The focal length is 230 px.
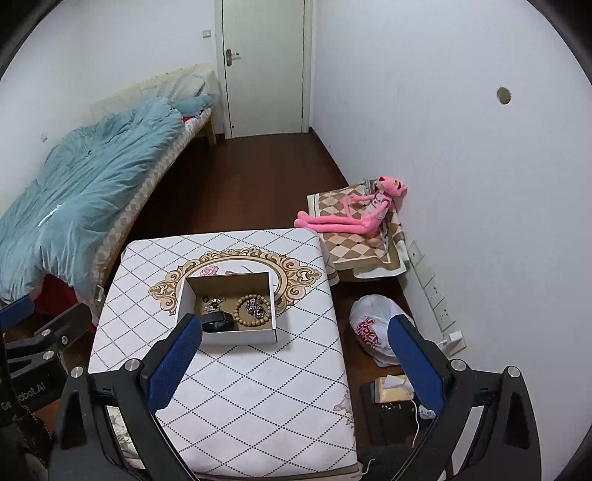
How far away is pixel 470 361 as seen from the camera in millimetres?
466

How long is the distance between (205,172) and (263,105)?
3.350 feet

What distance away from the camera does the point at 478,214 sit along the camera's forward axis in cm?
45.3

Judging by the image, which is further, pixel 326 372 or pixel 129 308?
pixel 129 308

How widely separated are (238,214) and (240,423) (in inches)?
48.15

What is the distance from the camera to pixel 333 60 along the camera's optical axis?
1.240m

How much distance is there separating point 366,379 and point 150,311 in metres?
0.746

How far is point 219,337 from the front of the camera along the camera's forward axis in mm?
363

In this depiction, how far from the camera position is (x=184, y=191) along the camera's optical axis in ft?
5.137

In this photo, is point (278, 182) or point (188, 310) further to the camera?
point (278, 182)

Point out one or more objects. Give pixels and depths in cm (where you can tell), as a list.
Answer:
- pink plush toy (352,218): 95.9 cm
- blue quilt (81,199)
- white plastic bag (374,333): 68.1 cm

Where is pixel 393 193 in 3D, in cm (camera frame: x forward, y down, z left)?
(81.7, -22.7, -38.7)

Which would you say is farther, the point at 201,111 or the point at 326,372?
the point at 201,111

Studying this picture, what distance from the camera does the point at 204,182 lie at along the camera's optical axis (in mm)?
1648

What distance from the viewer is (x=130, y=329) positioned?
0.398m

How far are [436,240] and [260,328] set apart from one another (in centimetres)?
61.5

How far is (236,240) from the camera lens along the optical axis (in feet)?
1.924

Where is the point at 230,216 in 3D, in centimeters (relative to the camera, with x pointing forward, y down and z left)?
(136.2, -21.9, 39.4)
